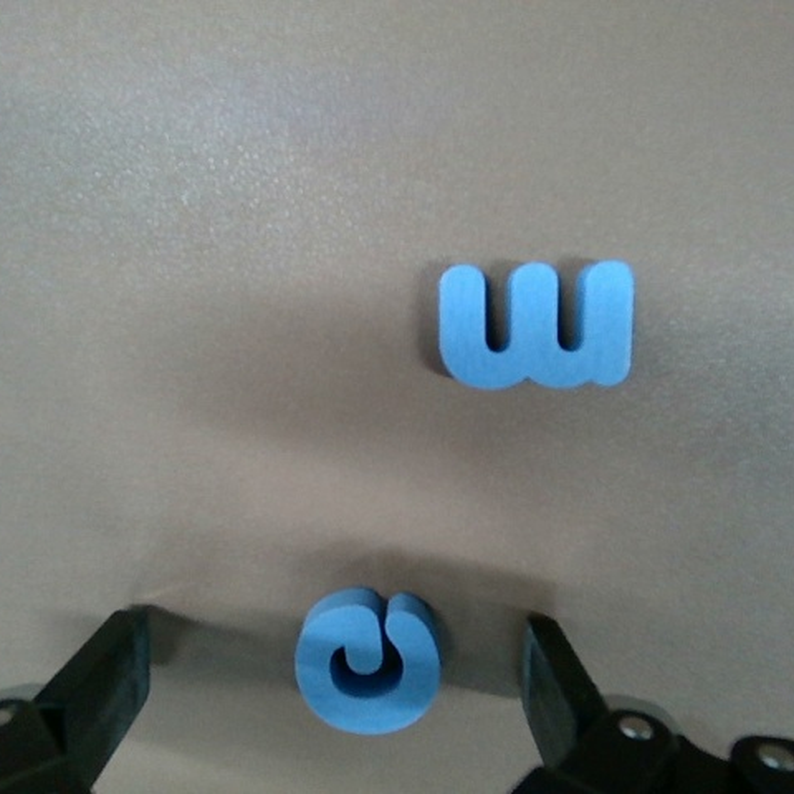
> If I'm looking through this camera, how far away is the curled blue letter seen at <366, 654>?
138 mm
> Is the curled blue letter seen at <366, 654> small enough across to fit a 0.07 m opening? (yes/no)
Yes
